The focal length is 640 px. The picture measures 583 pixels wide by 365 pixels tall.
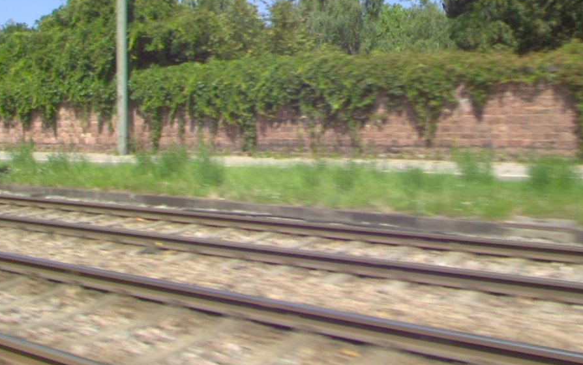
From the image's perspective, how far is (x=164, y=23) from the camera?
20058 mm

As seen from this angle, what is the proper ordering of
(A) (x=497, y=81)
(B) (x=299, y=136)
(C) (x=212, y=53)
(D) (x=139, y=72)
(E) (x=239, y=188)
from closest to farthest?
(E) (x=239, y=188) < (A) (x=497, y=81) < (B) (x=299, y=136) < (D) (x=139, y=72) < (C) (x=212, y=53)

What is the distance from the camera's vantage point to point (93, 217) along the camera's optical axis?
1001cm

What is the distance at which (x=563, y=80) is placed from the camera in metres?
13.8

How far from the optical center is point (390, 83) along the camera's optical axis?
15.8 m

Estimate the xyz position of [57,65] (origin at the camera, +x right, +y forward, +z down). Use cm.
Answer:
(-801, 2175, -384)

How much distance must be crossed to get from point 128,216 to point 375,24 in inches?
1147

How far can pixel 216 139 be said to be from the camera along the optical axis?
1895cm

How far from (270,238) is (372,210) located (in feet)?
4.92

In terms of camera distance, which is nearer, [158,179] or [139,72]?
[158,179]

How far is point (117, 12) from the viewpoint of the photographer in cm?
2015

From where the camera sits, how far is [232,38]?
67.3 ft

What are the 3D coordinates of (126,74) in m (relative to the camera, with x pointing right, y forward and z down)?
(-5.16, 19.92, -3.24)

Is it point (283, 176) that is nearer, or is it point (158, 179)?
point (283, 176)

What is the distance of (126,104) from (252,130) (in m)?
4.58

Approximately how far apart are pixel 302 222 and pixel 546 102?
792cm

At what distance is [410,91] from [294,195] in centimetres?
668

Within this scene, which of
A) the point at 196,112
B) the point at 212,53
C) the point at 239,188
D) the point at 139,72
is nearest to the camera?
the point at 239,188

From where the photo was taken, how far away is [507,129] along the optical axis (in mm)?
14618

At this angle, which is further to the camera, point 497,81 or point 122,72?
point 122,72

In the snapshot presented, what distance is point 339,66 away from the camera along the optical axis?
53.8 feet

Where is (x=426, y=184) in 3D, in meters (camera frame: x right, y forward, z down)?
(2.06, 9.81, 0.02)

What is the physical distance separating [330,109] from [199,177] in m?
6.45
